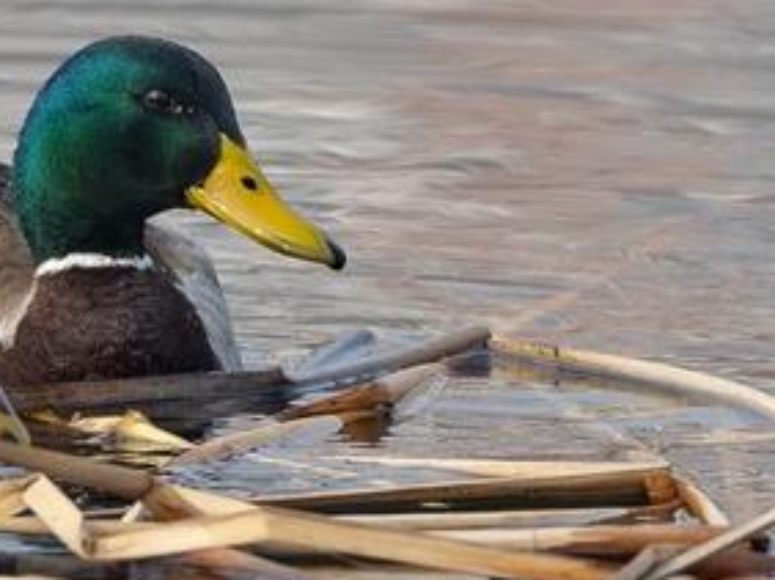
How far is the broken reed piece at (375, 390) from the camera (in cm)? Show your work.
Endpoints: (282, 420), (447, 369)
Physical size ≈ 36.8 cm
Apparent size = sqrt((447 - 282)^2 + (420 - 369)^2) = 173 px
Focal length ≈ 7980 px
Depth = focal length * physical size / apparent size = 7980 * 36.8 / 173 = 1697.5 cm
